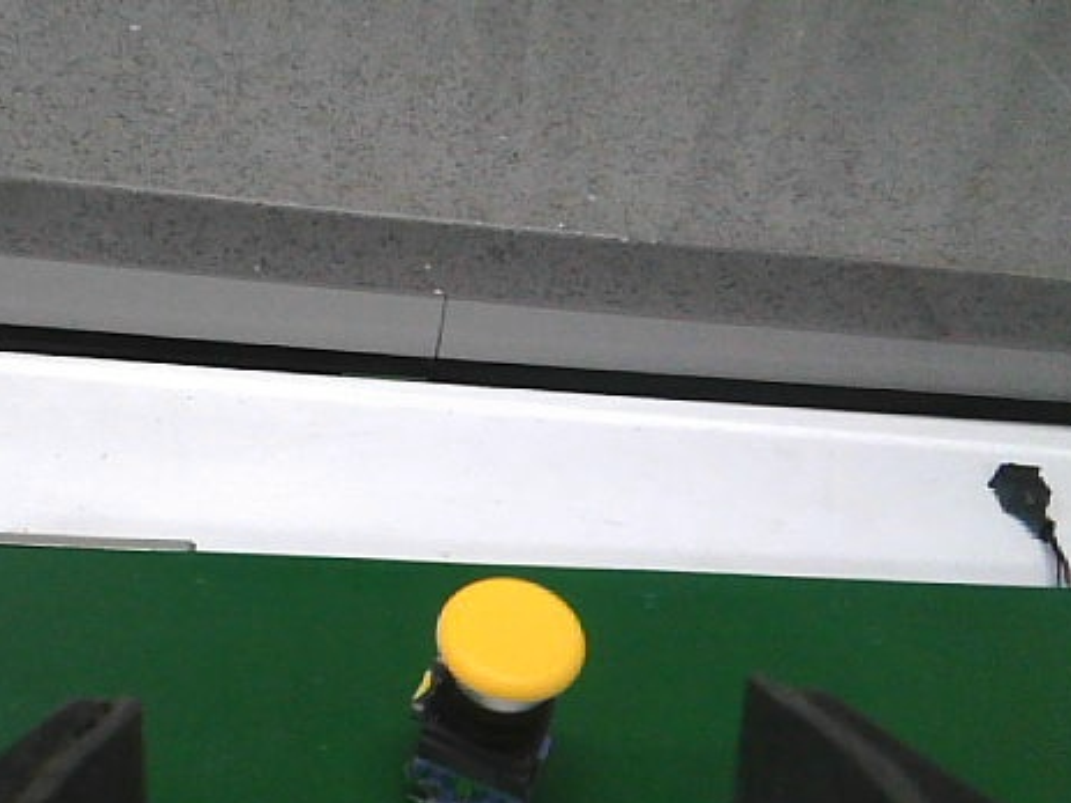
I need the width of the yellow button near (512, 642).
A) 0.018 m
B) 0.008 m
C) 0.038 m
C
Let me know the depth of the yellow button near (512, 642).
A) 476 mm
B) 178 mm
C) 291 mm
C
